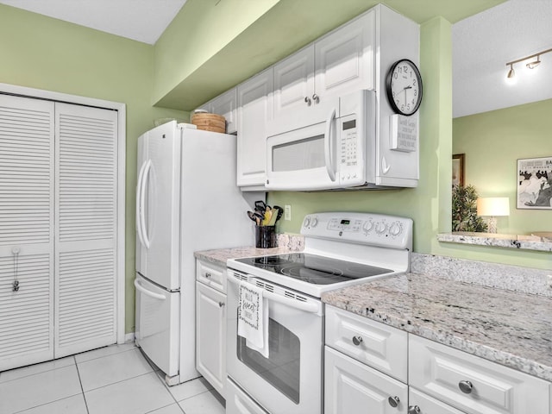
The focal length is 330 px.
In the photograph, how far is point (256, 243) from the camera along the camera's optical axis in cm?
243

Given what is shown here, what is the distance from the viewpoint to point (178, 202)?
2189mm

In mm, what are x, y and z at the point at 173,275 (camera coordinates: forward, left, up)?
(2176, 674, -452)

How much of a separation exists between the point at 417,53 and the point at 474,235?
93 centimetres

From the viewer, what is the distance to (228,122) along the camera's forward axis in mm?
2568

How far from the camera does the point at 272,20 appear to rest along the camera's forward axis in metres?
1.60

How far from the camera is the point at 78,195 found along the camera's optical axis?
105 inches

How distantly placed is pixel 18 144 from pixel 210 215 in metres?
1.53

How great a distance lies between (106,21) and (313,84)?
1.95m

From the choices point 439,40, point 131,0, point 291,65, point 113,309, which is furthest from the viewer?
point 113,309

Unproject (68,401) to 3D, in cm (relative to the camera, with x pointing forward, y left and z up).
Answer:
(204, 128, -120)

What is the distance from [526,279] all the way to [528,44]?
6.65 feet

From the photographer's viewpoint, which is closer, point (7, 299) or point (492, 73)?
point (7, 299)

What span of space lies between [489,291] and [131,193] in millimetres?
2703

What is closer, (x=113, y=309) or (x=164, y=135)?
(x=164, y=135)

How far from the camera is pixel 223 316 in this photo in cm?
195

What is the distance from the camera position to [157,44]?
2947 mm

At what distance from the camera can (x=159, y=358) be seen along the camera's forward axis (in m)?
2.29

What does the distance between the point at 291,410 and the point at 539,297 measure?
1.04 m

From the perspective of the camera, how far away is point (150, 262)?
2.46 m

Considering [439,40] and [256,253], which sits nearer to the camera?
[439,40]

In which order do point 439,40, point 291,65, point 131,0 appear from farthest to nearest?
point 131,0, point 291,65, point 439,40

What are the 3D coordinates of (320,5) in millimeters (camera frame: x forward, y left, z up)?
(1484, -200, 906)
